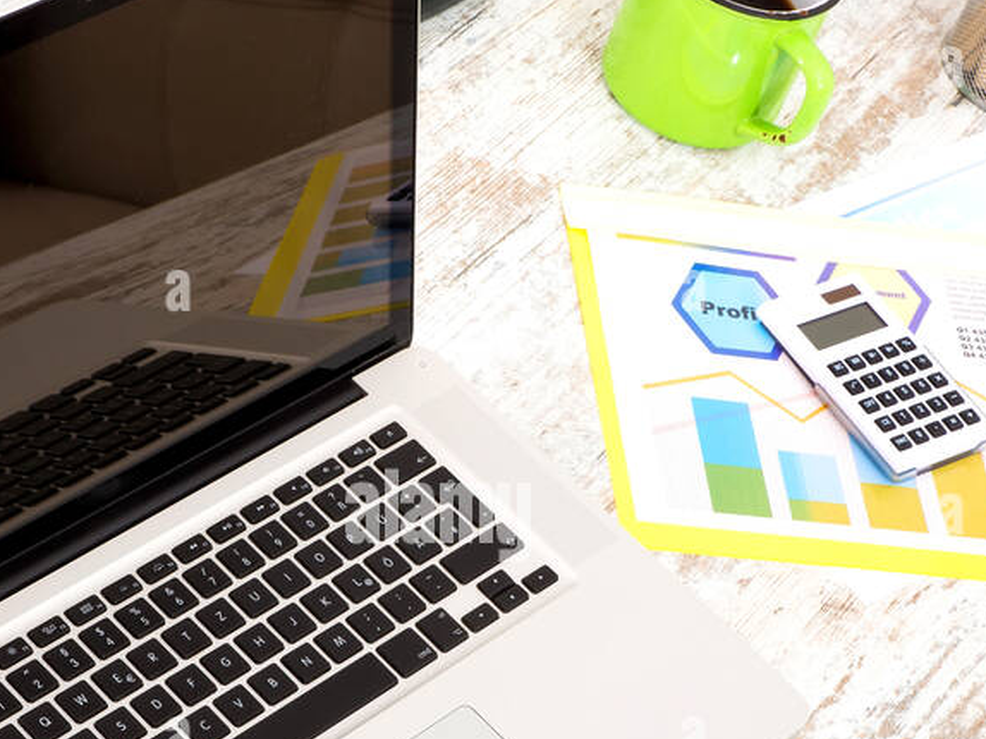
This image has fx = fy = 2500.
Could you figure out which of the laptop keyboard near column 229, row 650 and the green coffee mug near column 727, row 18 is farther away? That would be the green coffee mug.
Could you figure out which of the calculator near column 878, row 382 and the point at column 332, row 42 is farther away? That would be the calculator near column 878, row 382.
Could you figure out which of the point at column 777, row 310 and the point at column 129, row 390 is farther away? That would be the point at column 777, row 310.
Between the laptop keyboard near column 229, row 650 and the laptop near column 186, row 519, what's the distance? Close to 5.9 cm.
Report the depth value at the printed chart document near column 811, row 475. Depth: 105.4 cm.
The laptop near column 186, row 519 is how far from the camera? Maybe 95.5 cm.
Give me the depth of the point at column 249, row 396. It's about 97.1 cm away.
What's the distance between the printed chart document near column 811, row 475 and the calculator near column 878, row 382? Best guess: 5.5 cm.
